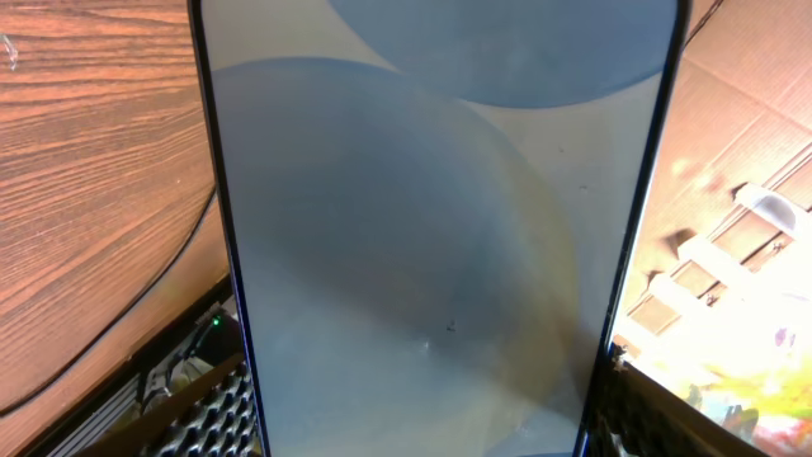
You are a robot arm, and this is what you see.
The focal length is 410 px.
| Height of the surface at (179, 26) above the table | 0 cm |
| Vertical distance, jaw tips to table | 20 cm |
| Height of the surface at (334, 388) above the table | 19 cm |
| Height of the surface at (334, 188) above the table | 17 cm |
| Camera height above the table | 19 cm |
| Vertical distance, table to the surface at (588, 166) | 21 cm |
